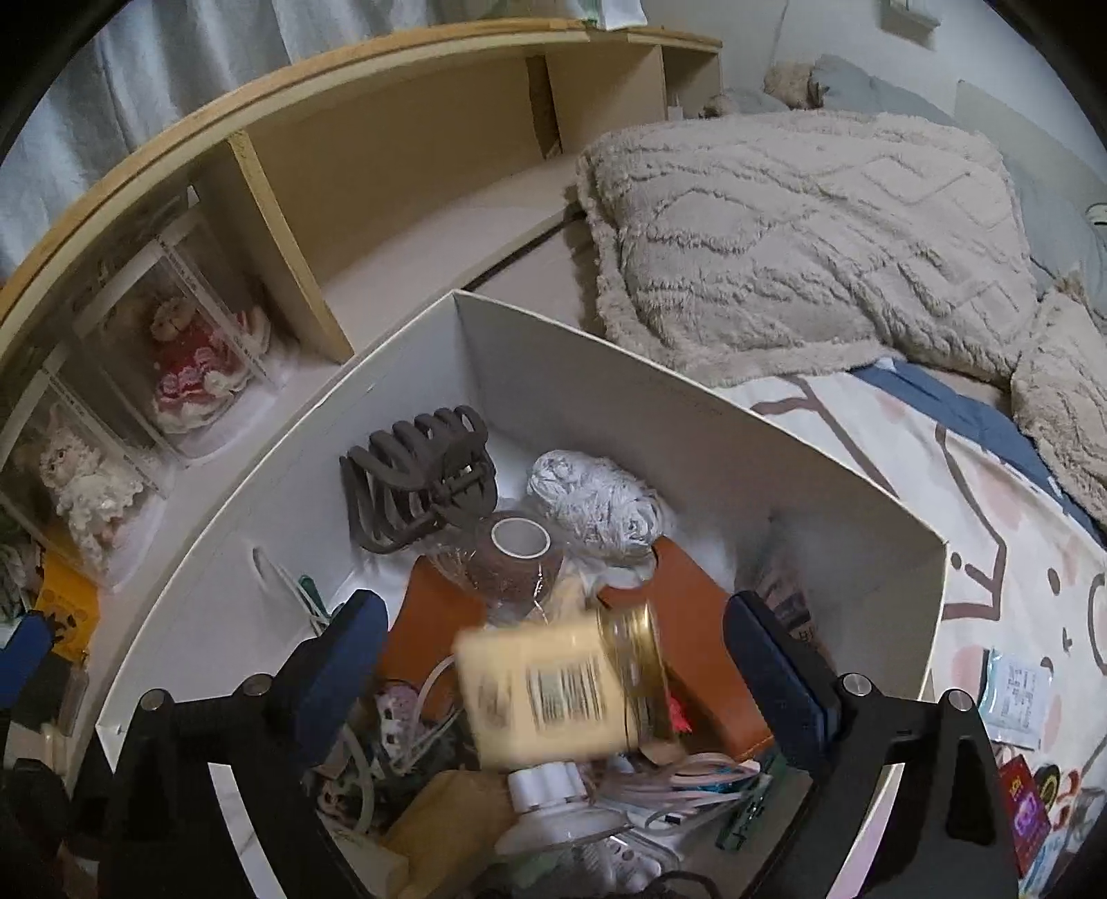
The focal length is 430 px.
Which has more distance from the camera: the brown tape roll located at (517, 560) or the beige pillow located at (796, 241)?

The beige pillow.

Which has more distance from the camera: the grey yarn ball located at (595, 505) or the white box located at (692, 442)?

The grey yarn ball.

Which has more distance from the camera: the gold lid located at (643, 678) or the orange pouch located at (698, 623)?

The orange pouch.

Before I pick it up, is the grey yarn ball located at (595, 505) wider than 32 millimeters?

Yes.

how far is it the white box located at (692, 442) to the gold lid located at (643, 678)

Around 10.2 centimeters.

